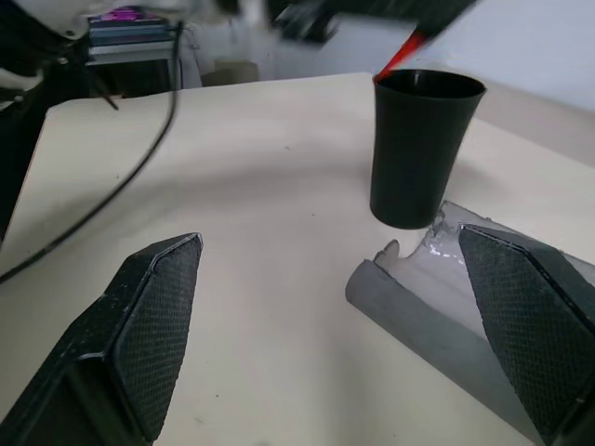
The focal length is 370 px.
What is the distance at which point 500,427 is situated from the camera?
17.9 centimetres

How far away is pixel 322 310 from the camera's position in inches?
9.47

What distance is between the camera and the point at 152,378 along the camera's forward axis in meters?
0.07

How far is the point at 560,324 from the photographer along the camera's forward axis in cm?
6.3

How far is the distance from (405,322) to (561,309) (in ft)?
0.51

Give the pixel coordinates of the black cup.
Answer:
(420, 147)

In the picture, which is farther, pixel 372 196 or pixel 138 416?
pixel 372 196

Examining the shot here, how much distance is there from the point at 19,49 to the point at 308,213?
0.762ft

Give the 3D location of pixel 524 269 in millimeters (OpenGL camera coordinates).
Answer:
(46, -9, -73)

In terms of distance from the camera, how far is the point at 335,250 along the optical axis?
0.951ft

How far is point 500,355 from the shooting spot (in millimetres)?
81

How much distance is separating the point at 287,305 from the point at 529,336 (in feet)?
0.60

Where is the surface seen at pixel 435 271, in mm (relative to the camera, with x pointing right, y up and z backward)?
(104, -35, -269)

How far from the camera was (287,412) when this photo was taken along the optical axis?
18.6 cm

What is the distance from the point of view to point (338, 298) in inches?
9.81

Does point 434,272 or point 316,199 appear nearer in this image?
point 434,272

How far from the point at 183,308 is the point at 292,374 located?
13.7cm

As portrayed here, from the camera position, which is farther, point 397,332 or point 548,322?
point 397,332
